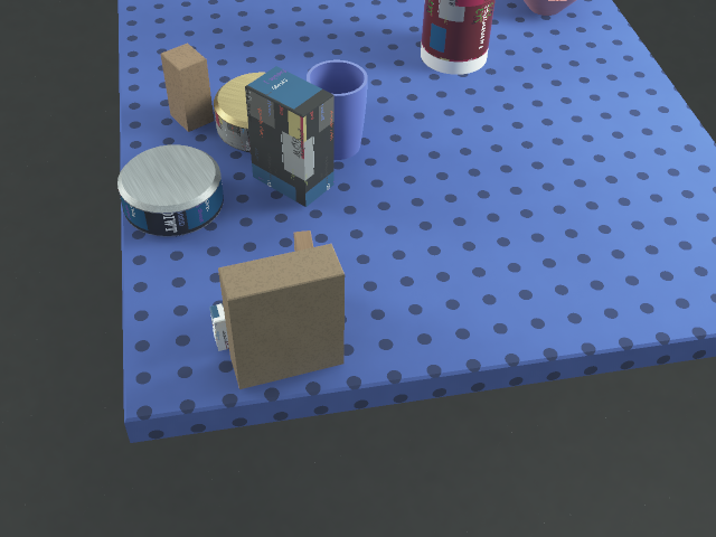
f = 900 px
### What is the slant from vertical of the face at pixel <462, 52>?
0 degrees.

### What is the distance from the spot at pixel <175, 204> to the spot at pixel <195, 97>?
14 centimeters.

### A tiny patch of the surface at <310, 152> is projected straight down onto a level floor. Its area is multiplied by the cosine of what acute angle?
90 degrees.

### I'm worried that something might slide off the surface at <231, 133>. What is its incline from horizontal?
90 degrees.

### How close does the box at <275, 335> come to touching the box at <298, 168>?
14 centimeters.

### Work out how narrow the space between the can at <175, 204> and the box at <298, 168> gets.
3 centimeters.

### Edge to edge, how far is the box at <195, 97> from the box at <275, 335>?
27 centimeters.

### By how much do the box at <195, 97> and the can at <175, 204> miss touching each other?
6 centimeters.

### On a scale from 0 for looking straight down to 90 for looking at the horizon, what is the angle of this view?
43 degrees.

